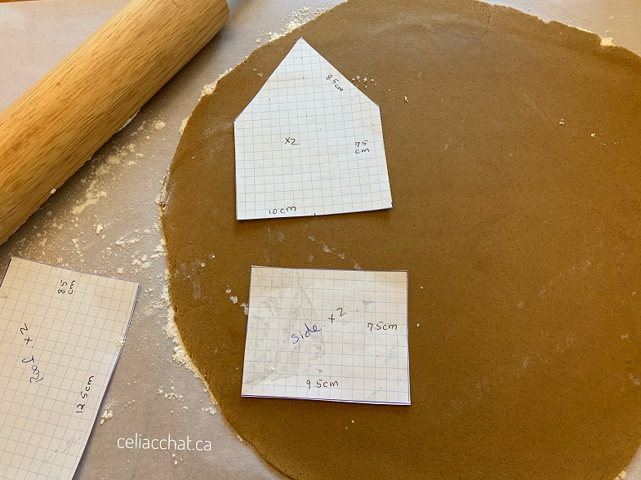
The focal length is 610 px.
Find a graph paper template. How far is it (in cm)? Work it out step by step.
Location: (309, 144)
Opposite edges: (302, 38), (313, 215)
Size in pixels = √((313 − 302)² + (215 − 38)²) = 177 px
Actual size ≈ 12.3 cm
Depth = focal length × actual size ÷ size in pixels = 610 × 12.3 ÷ 177 = 42.4 cm
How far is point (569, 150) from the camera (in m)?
0.41
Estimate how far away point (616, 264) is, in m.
0.39
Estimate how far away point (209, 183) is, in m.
0.42
